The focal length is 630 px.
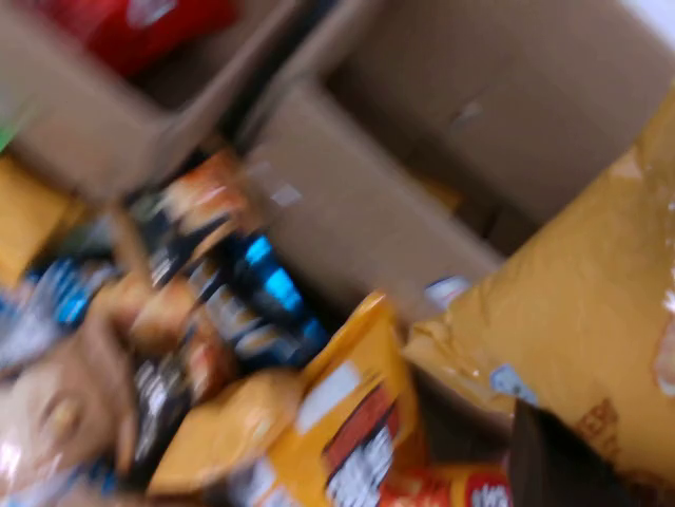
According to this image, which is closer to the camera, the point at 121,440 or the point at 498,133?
the point at 121,440

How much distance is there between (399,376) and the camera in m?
0.355

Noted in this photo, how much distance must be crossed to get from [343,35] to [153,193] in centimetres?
12.5

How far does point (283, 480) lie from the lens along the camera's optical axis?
340 millimetres

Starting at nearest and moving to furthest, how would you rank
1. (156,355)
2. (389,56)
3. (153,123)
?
(153,123), (156,355), (389,56)

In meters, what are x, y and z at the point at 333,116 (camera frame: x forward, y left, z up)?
(0.269, -0.001, 0.065)

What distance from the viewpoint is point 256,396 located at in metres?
0.305

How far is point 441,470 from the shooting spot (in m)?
0.352

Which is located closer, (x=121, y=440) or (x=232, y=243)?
(x=121, y=440)

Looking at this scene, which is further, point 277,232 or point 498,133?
point 498,133

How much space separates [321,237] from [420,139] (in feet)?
0.581

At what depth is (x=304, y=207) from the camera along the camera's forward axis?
0.319 meters

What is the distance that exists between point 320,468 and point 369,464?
0.089ft

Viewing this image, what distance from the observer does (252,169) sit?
323 millimetres

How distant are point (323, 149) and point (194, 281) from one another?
0.390ft

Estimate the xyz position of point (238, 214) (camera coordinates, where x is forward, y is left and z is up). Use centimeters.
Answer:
(34.3, 5.1, 3.0)

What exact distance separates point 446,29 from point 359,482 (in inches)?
10.88

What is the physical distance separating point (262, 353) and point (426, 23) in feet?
0.758

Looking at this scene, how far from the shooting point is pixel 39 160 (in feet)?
1.160

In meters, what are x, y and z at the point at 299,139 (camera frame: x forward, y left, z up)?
(0.280, 0.015, 0.058)

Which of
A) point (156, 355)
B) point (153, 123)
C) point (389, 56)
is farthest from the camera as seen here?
point (389, 56)

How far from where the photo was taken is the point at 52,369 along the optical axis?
1.021 feet

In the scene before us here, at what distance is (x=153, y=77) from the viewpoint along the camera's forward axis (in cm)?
41.9
